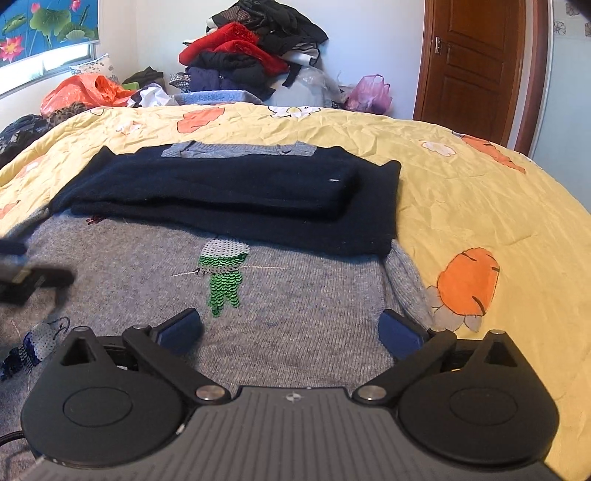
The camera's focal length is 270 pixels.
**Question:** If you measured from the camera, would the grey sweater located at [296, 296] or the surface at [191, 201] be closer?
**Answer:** grey sweater located at [296, 296]

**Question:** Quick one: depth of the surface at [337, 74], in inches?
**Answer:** 72.2

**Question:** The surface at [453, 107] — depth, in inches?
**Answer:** 66.2

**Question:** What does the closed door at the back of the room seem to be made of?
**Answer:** The door seems to be made of wood.

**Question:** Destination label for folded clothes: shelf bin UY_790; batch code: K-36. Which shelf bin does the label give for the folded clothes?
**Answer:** The folded clothes should go in shelf bin UY_790.

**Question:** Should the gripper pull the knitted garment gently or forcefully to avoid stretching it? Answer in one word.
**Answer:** Gently

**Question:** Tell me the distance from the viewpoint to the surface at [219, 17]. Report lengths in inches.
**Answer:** 52.0

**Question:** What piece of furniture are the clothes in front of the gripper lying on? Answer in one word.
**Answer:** Bed

